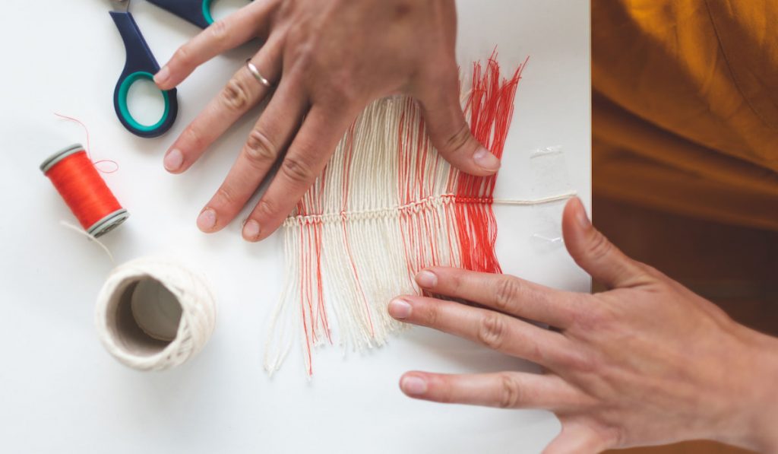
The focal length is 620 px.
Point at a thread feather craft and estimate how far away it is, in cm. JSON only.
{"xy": [386, 220], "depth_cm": 36.4}
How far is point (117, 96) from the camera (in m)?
0.350
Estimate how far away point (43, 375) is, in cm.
35.6
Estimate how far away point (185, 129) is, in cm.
35.4
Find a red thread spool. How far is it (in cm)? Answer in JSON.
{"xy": [84, 190], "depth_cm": 33.5}
